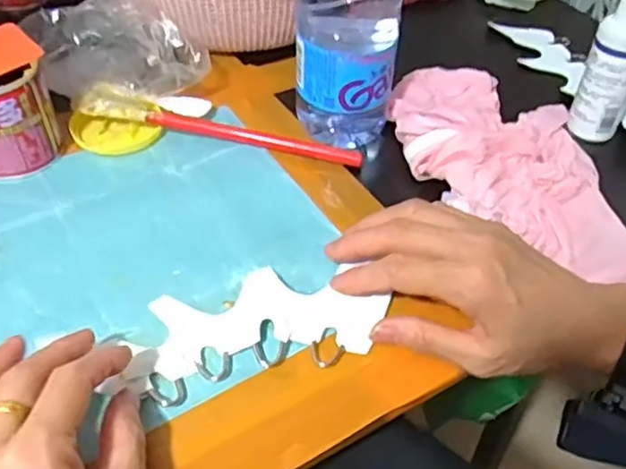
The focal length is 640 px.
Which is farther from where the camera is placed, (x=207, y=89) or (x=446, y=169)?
(x=207, y=89)

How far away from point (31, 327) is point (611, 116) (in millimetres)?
436

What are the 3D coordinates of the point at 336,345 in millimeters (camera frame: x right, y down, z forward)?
(13, 62, 361)

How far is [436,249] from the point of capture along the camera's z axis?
1.122ft

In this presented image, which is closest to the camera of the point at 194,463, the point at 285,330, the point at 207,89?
the point at 194,463

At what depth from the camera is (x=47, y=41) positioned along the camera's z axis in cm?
52.5

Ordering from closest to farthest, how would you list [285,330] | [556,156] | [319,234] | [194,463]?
[194,463], [285,330], [319,234], [556,156]

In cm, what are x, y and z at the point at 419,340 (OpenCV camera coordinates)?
(5.8, 5.7, 34.6)

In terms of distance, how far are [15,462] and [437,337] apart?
8.13 inches

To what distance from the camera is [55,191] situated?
0.448 meters

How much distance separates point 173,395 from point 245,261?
0.099 meters

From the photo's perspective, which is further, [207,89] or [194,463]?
[207,89]

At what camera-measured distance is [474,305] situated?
331 millimetres

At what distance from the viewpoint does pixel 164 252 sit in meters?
0.414

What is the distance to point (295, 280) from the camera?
39.7cm

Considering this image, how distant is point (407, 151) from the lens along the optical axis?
46.4cm

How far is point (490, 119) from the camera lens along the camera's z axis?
0.481 m

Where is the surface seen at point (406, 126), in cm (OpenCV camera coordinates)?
(6.9, -8.0, 47.1)

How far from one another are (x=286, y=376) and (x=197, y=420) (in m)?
0.051

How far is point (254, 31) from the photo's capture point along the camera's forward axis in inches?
22.09

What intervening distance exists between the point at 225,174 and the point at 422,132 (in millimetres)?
145

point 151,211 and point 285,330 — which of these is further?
point 151,211

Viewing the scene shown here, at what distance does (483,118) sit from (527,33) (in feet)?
0.665
